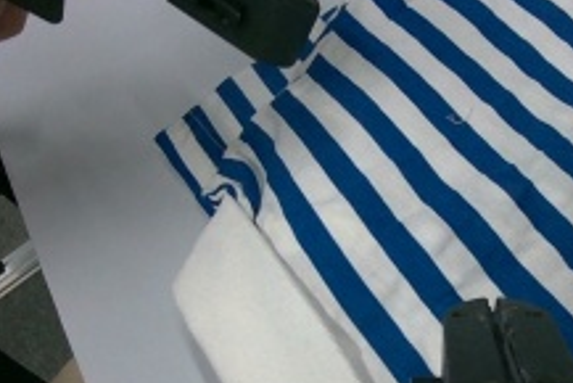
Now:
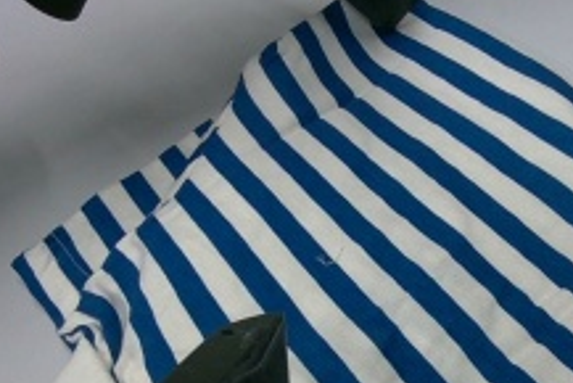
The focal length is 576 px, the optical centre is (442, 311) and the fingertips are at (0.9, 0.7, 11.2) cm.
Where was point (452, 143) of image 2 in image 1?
out of view
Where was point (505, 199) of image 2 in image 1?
out of view
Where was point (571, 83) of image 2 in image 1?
out of view
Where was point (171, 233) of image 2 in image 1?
[305, 103]
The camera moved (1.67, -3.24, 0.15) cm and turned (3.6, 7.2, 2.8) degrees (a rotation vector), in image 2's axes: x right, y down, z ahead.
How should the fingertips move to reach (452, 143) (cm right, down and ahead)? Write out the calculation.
Same point in image 1: out of view, so can't triangulate
Estimated depth ≈ 21.0 cm
Right of the camera = (x - centre x) × depth / focal length = (452 - 442) × 21.0 / 576 = 0.4 cm
Down from the camera = (y - centre y) × depth / focal length = (143 - 311) × 21.0 / 576 = -6.1 cm
Offset = (right, down, depth) - fingertips = (0.4, -6.1, 21.0) - (0.9, 0.7, 11.2) = (-0.5, -6.8, 9.8) cm
Is that point where the fingertips would close? no
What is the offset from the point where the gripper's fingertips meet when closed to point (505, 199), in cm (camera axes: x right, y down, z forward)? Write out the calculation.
Same point in image 1: out of view, so can't triangulate
Estimated depth ≈ 19.5 cm
Right of the camera = (x - centre x) × depth / focal length = (505 - 442) × 19.5 / 576 = 2.1 cm
Down from the camera = (y - centre y) × depth / focal length = (199 - 311) × 19.5 / 576 = -3.8 cm
Offset = (right, down, depth) - fingertips = (2.1, -3.8, 19.5) - (0.9, 0.7, 11.2) = (1.2, -4.5, 8.3) cm
Is that point where the fingertips would close? no
